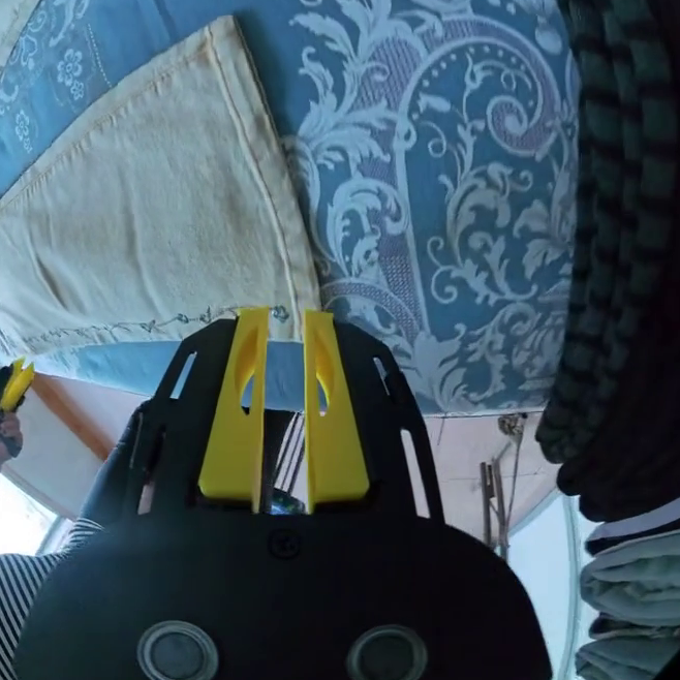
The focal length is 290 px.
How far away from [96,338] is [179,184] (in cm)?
26.0

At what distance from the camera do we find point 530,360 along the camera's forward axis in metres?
0.208

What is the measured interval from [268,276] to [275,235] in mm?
32

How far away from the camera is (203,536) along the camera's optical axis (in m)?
0.044

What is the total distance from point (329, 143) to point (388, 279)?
0.304 feet

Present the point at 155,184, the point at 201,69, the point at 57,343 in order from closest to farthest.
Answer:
the point at 201,69, the point at 155,184, the point at 57,343

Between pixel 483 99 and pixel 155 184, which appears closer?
pixel 483 99

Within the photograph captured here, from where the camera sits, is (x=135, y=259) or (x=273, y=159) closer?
(x=273, y=159)

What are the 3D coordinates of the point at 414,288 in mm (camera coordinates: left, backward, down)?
(-50, -190, -33)

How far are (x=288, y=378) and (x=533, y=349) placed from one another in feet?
0.679

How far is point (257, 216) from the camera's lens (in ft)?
0.563

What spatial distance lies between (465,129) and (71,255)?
36.2 centimetres

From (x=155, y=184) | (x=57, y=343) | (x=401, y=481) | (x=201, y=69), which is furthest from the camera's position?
(x=57, y=343)

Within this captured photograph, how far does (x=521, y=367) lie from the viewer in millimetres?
213

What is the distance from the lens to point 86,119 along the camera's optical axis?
0.416 feet

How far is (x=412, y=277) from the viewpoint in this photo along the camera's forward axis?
0.608 feet

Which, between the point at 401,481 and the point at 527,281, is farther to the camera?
the point at 527,281

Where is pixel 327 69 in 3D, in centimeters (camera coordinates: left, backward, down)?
(0.0, -11.4, -14.4)

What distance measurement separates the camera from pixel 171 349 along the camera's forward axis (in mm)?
274

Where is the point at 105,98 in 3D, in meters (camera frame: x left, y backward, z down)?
(0.165, -0.118, -0.181)

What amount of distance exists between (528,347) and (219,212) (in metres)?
0.247

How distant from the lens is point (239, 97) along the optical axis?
0.125 meters

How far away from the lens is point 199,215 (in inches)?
6.89
